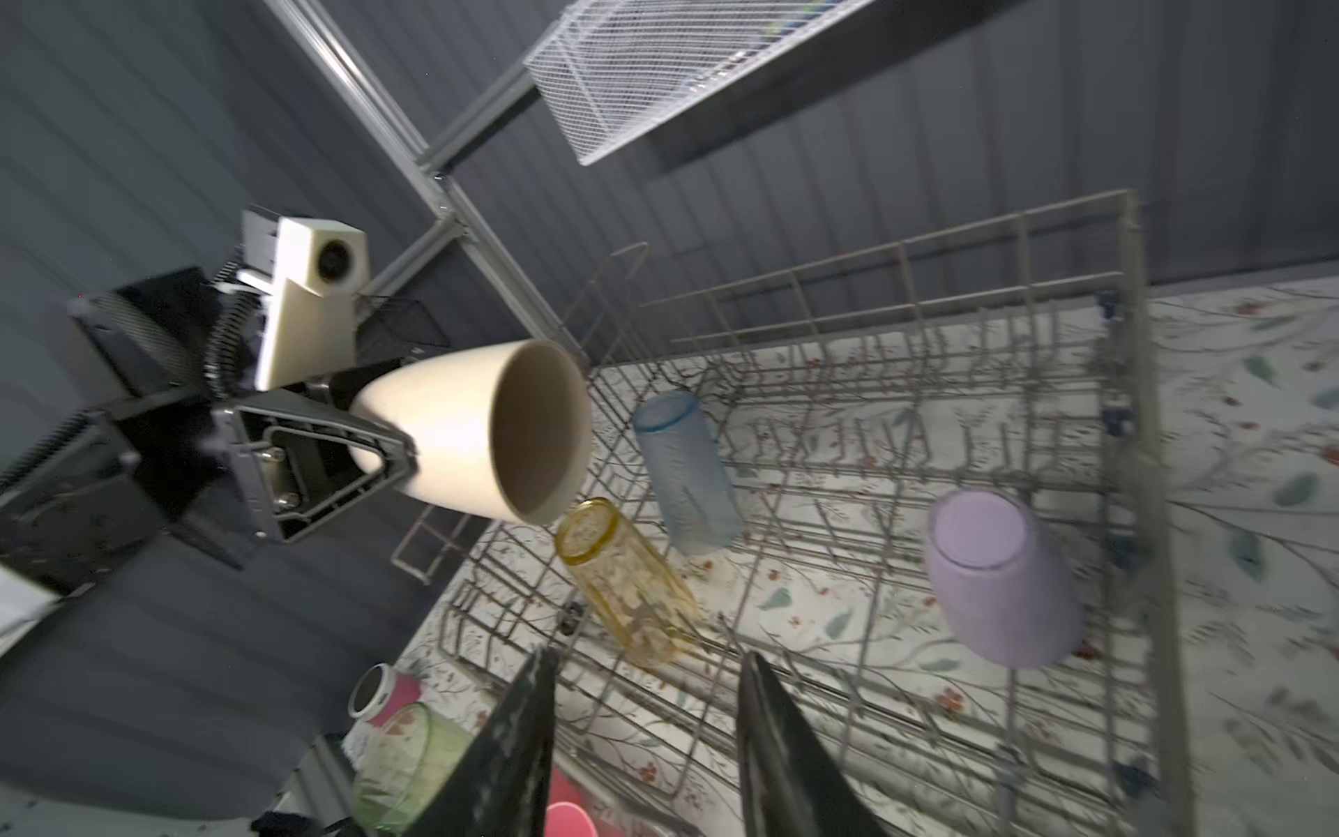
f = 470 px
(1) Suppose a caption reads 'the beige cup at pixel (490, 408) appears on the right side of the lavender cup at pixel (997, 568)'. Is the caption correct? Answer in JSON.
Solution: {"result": "no"}
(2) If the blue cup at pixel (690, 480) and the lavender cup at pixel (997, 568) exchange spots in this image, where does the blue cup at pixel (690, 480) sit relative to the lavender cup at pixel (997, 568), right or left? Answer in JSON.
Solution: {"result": "right"}
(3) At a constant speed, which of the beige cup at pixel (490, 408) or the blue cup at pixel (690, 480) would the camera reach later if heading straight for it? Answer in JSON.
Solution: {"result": "the blue cup"}
